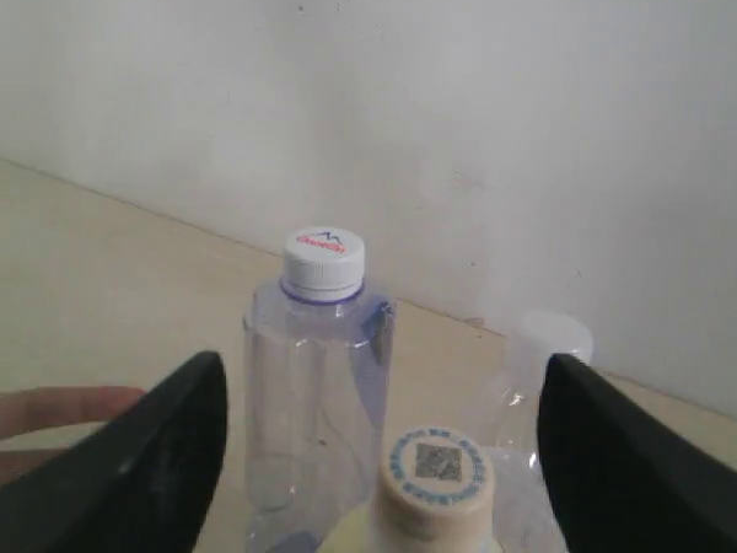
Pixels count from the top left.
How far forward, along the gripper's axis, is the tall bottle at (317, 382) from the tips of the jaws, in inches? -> 4.1 inches
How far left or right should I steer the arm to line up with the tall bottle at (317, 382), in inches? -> left: 1.1 inches
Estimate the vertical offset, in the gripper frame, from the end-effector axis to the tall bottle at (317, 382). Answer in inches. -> down: 2.7 inches
